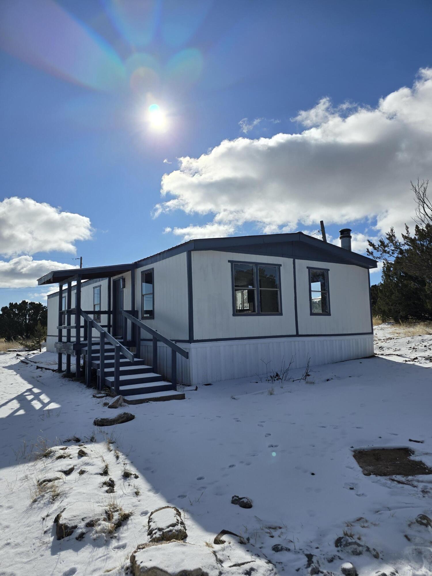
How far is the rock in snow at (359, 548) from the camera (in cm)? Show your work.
Opposite edges: (336, 539), (378, 558)
Real size ≈ 34.9 cm
Size in the image = √((378 − 336)² + (558 − 539)²) = 46 px
Focal length ≈ 370 px
Distance from the camera = focal length × real size / size in the image = 370 × 34.9 / 46 = 280.7 cm
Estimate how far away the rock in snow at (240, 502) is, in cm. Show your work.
Opposite edges: (230, 500), (252, 504)
Real size ≈ 21.5 cm
Size in the image = √((252 − 230)² + (504 − 500)²) = 22 px
Distance from the camera = focal length × real size / size in the image = 370 × 21.5 / 22 = 361.6 cm
